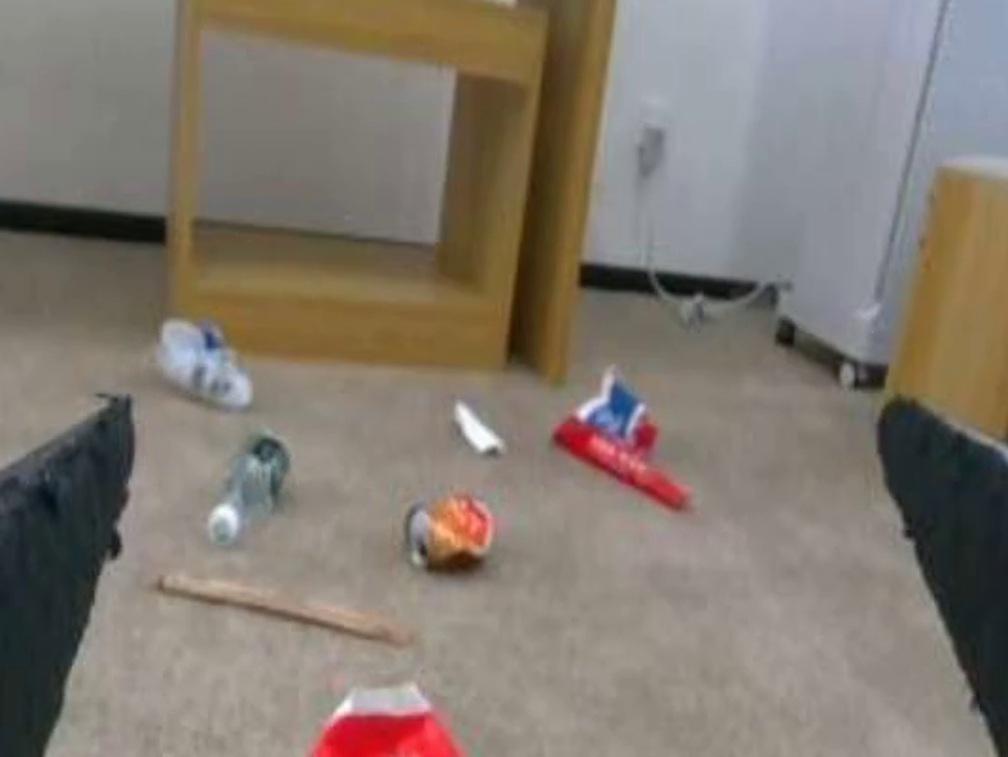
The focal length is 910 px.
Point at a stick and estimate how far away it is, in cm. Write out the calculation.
Position in the image: (218, 593)
Endpoints: (159, 578), (410, 635)
Apparent size = √((410 − 159)² + (635 − 578)²) = 257 px
Physical size ≈ 25.6 cm
Distance from the camera = focal length × physical size / apparent size = 910 × 25.6 / 257 = 90.6 cm
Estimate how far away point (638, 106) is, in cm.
225.6
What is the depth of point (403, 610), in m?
0.951
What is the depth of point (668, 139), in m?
2.303
